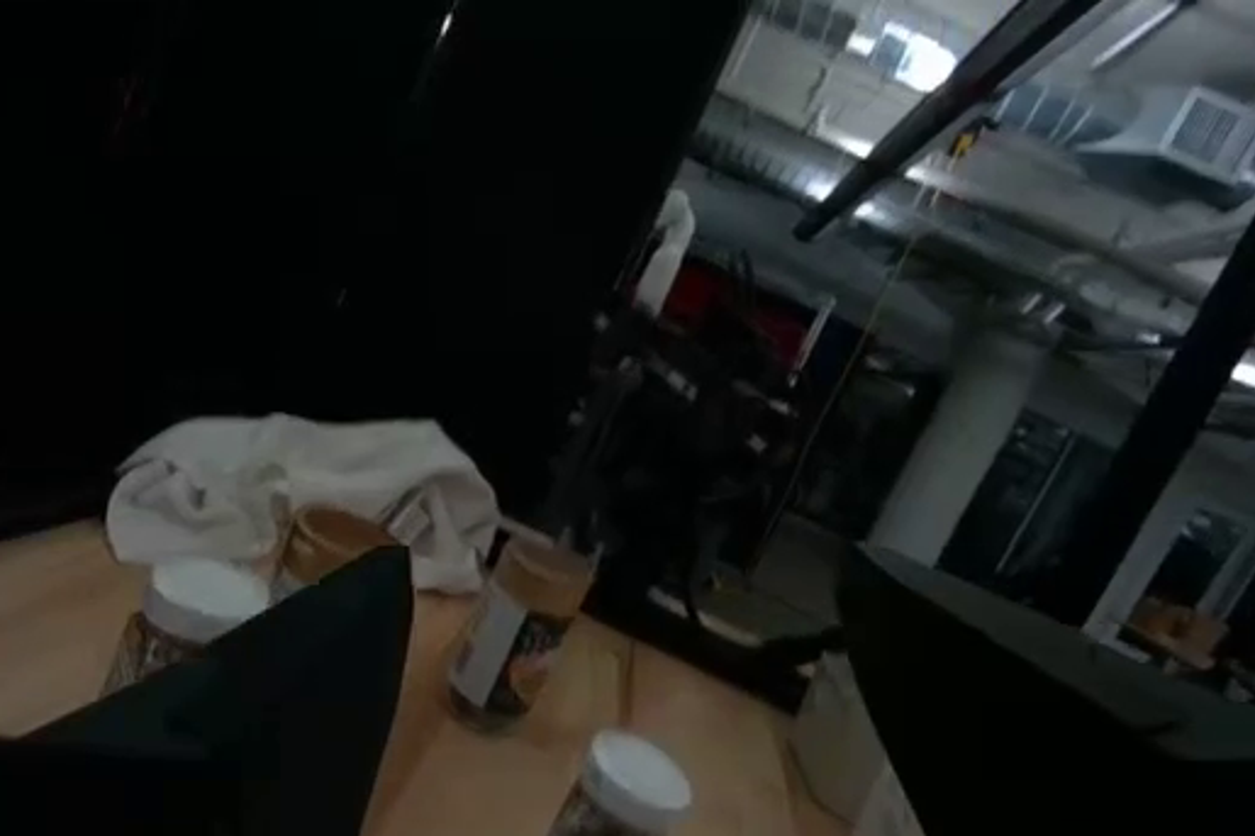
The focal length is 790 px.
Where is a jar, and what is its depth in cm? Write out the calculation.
Location: (539, 583)
Opposite edges: (472, 725), (555, 546)
Size in the image = √((555 − 472)² + (725 − 546)²) = 197 px
True size ≈ 12.2 cm
Depth = focal length × true size ÷ size in the image = 790 × 12.2 ÷ 197 = 48.9 cm
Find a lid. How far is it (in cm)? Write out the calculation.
Location: (632, 778)
Opposite edges: (589, 750), (684, 814)
Size in the image = √((684 − 589)² + (814 − 750)²) = 115 px
True size ≈ 4.3 cm
Depth = focal length × true size ÷ size in the image = 790 × 4.3 ÷ 115 = 29.5 cm
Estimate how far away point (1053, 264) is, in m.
3.744
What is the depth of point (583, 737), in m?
0.533
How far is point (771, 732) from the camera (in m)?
0.672
